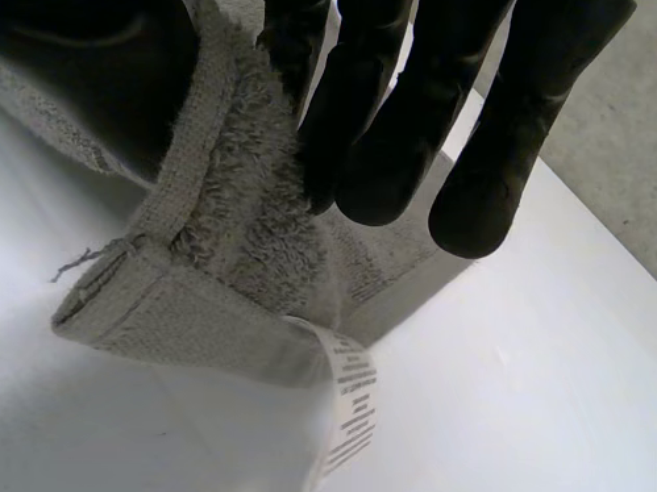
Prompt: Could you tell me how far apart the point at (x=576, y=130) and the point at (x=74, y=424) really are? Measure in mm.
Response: roughly 582 mm

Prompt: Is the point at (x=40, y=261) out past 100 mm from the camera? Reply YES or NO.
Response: YES

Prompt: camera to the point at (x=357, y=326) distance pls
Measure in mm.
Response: roughly 246 mm

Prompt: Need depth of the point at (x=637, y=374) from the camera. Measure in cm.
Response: roughly 39.3 cm

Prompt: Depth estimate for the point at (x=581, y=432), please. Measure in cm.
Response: roughly 30.0 cm

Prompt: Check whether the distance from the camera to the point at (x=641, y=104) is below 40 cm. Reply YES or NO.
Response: NO

